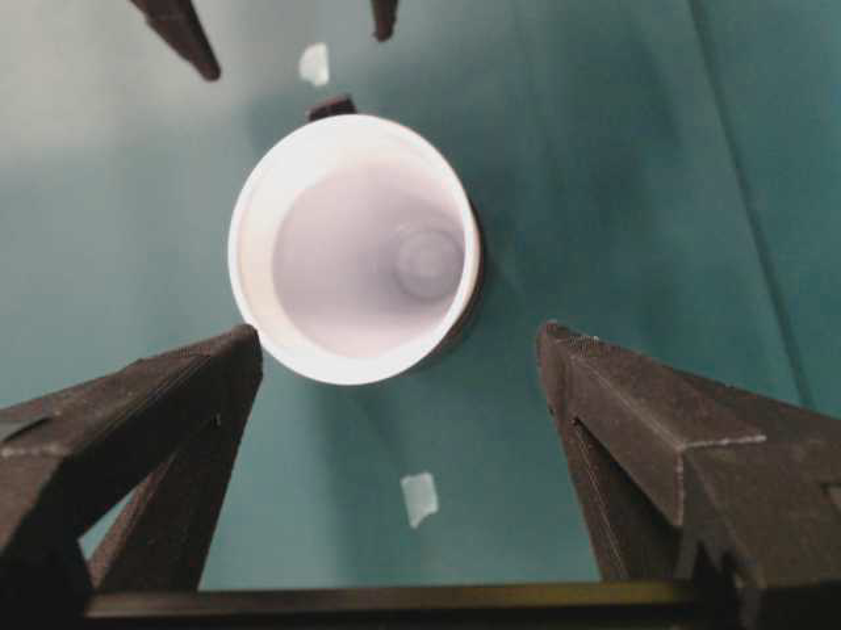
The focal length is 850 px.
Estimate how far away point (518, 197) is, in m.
0.343
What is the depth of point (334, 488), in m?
0.335
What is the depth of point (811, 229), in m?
0.332
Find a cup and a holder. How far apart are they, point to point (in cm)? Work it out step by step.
Cup: pixel (354, 250), depth ≈ 31.2 cm
Holder: pixel (471, 295), depth ≈ 26.0 cm
Difference across the image ≈ 4.4 cm
Depth difference = 31.2 - 26.0 = 5.2 cm
Distance = sqrt(difference across the image^2 + depth difference^2) = sqrt(4.4^2 + 5.2^2) = 6.8 cm
